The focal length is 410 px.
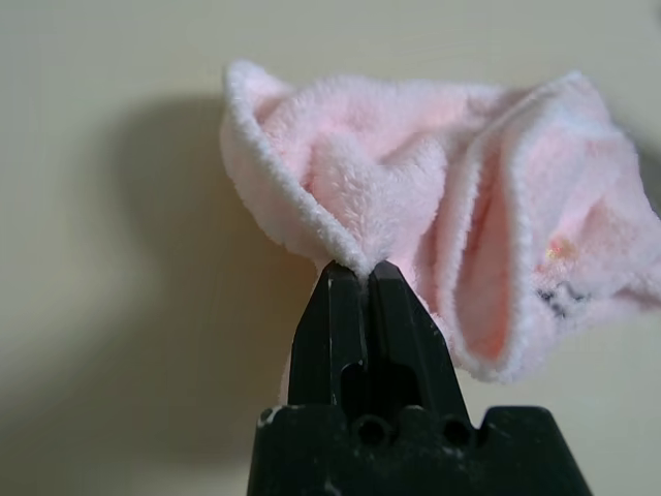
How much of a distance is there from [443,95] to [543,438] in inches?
6.59

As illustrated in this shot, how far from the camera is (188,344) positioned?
0.476 feet

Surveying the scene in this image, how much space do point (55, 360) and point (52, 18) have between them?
0.442ft

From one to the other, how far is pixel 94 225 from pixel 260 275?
2.45 inches

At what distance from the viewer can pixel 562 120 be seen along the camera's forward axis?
189 mm

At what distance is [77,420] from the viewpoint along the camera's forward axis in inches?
5.00

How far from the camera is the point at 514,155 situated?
163mm

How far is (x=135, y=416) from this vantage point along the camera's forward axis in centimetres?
13.3

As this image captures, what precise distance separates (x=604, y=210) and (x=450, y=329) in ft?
0.349

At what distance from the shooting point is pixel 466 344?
0.147 meters

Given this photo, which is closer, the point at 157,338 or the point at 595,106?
the point at 157,338

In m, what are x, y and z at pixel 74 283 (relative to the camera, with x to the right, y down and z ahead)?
(-0.087, 0.012, 0.138)

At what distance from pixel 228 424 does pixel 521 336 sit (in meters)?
0.105

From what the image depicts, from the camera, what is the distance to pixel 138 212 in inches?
6.00

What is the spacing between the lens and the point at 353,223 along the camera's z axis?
0.454ft

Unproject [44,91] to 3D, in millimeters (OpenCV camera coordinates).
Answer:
(-108, -60, 154)

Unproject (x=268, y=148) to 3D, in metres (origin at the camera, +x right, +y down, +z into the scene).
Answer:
(-0.021, -0.034, 0.137)

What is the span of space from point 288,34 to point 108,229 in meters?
0.129

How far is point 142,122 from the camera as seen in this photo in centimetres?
16.3
